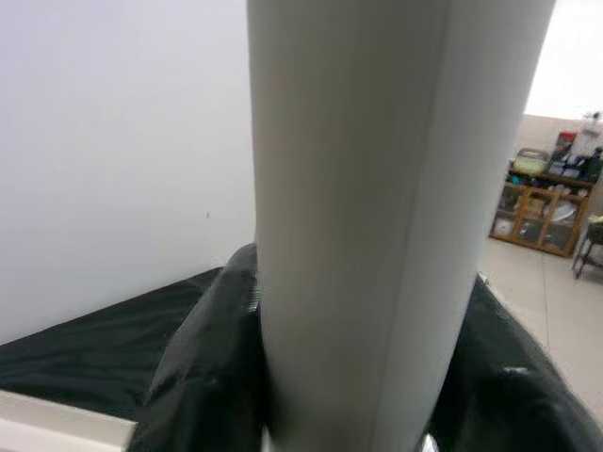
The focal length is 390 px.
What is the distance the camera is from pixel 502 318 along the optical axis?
62mm

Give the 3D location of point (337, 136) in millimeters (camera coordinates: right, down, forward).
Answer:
(4, -12, 53)

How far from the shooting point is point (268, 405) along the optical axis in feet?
0.215

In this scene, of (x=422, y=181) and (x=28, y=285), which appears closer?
(x=422, y=181)

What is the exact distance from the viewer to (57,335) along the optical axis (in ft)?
1.671

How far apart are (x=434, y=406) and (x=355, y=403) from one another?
0.049 ft

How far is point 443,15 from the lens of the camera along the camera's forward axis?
0.045 meters

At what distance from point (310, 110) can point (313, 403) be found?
0.043 m

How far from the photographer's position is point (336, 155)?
54 mm

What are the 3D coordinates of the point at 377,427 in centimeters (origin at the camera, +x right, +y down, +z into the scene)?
(1.1, 3.1, 6.0)

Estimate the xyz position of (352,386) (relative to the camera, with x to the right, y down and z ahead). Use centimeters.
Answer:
(0.7, 2.3, 5.7)

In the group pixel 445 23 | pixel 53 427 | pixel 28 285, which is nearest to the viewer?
pixel 445 23

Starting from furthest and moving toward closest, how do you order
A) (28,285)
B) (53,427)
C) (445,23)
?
(28,285) → (53,427) → (445,23)

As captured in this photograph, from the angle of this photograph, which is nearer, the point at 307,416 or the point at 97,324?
the point at 307,416

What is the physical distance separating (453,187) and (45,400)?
19.25 inches

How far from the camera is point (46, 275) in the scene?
1.549 feet

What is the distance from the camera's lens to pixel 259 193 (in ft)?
0.198

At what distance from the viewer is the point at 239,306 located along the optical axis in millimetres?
63

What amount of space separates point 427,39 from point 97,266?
577 millimetres

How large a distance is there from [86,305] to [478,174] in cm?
59.1

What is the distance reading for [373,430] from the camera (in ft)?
0.196

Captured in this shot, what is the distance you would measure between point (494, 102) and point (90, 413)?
463mm

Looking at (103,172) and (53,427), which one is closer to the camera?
(53,427)
